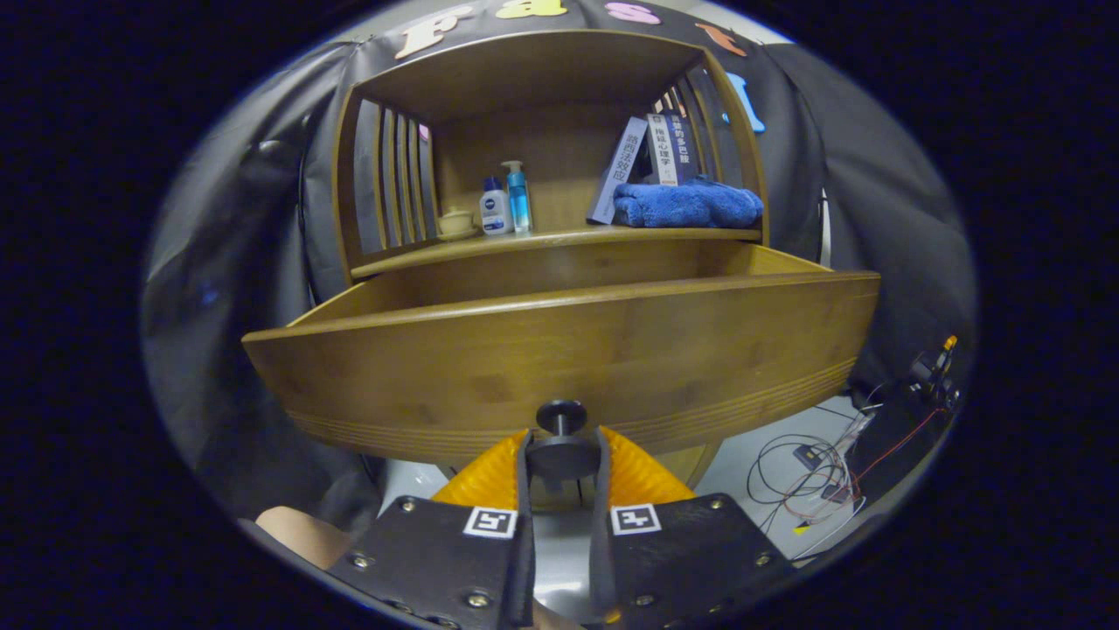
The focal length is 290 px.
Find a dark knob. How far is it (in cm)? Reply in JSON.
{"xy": [561, 416], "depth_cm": 14.7}
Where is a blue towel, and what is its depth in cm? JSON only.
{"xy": [701, 204], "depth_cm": 26.4}
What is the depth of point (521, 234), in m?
0.399
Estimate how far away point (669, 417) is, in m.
0.162
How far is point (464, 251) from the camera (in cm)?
29.4
